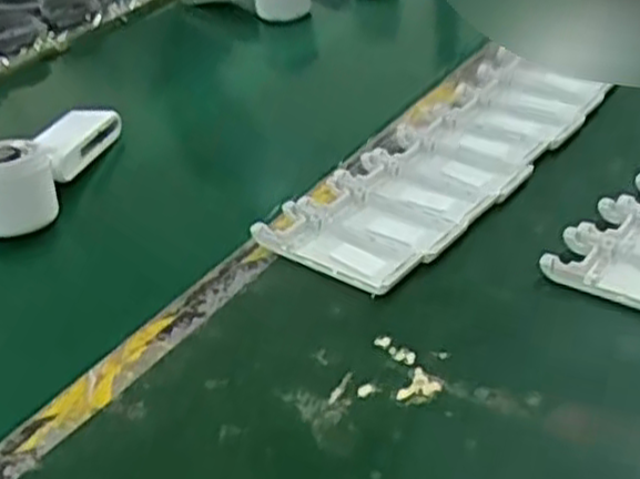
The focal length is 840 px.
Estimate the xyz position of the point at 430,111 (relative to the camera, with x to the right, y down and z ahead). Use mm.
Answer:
(86, -99, 651)

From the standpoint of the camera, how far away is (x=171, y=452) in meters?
0.392

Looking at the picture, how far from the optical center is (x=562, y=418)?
38.5 cm

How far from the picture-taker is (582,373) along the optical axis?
0.410 meters

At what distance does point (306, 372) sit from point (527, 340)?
0.117 meters

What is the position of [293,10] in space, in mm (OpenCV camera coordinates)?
(-29, -249, 914)

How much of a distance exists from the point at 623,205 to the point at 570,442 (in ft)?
0.595

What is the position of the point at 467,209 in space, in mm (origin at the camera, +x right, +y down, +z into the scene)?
(95, -20, 540)

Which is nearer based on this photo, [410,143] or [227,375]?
[227,375]

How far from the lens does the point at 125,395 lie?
0.433 m

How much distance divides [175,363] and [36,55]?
1.814ft

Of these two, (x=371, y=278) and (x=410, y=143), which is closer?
(x=371, y=278)

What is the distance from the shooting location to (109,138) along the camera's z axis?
694mm

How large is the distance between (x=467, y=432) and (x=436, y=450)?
18 millimetres

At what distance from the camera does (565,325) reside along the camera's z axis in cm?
44.3

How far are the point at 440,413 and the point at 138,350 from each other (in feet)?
0.562

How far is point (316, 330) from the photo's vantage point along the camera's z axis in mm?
452

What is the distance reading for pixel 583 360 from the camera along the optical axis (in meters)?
0.418

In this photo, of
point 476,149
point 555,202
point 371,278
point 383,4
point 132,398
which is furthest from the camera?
point 383,4

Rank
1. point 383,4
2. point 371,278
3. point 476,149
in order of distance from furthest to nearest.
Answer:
point 383,4 → point 476,149 → point 371,278

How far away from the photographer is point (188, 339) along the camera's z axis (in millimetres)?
461

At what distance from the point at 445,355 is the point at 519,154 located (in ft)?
0.672

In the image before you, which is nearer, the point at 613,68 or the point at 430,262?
the point at 430,262
